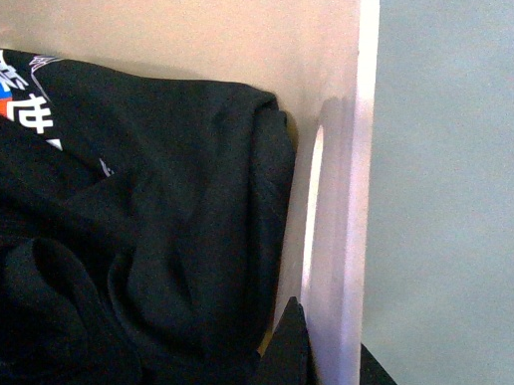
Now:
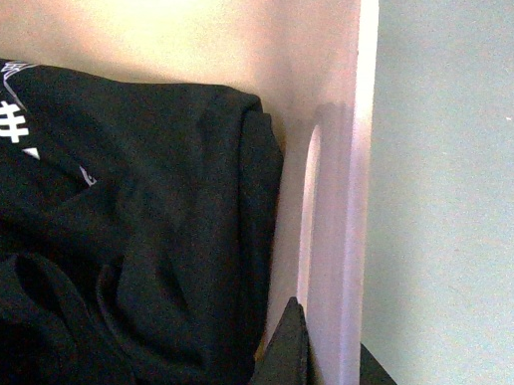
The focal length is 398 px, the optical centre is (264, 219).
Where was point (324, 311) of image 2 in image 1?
on the gripper
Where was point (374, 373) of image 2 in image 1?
on the gripper
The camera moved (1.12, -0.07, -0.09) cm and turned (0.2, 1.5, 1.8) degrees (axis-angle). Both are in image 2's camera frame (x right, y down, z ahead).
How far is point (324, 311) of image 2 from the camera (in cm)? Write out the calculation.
Match in image 1: it moves with the camera, so can't triangulate
Depth ≈ 7.9 cm
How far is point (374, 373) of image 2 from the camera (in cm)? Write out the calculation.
Match in image 1: it moves with the camera, so can't triangulate
Depth ≈ 7.1 cm
